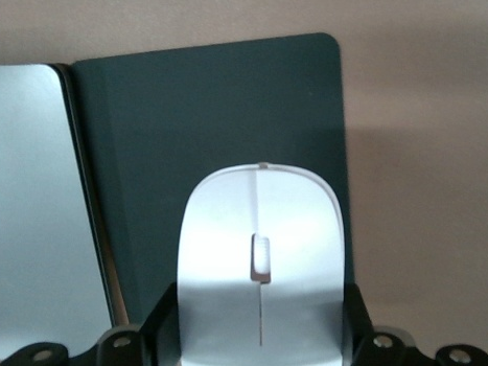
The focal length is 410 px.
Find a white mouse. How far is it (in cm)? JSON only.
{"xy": [260, 278], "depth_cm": 14.4}
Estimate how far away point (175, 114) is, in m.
0.239
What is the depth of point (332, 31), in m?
0.220
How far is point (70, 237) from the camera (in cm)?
25.6
